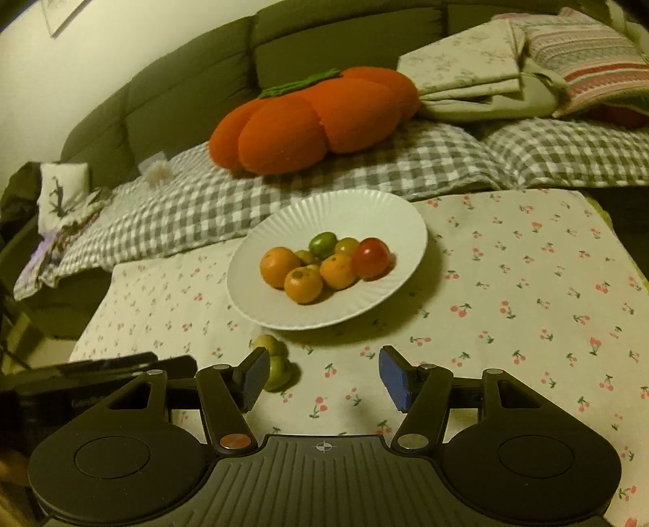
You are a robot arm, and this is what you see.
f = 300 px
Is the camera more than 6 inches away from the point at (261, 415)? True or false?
True.
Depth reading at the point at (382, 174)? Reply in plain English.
From where the picture was taken, the point at (382, 174) is about 15 inches away.
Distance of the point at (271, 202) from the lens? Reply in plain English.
The z-distance from the camera to the point at (271, 202) is 16 inches.
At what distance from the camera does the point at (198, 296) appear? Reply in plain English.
The distance from the camera to the point at (198, 296) comes out to 14 inches.
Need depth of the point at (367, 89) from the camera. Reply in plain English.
The camera depth at the point at (367, 89) is 14 inches.
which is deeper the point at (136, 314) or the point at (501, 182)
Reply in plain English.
Comparing the point at (501, 182) and the point at (136, 314), the more distant object is the point at (136, 314).
